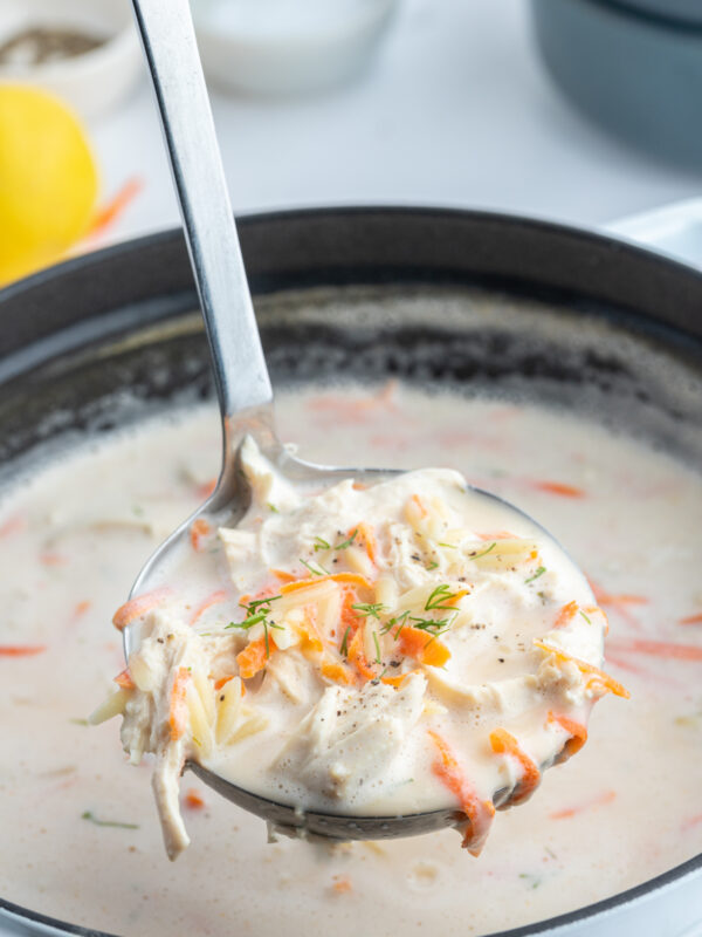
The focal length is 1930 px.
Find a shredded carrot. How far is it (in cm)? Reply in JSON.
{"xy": [463, 795], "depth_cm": 36.3}
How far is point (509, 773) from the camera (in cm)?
36.6
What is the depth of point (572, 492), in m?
0.504
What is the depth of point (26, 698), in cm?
45.6
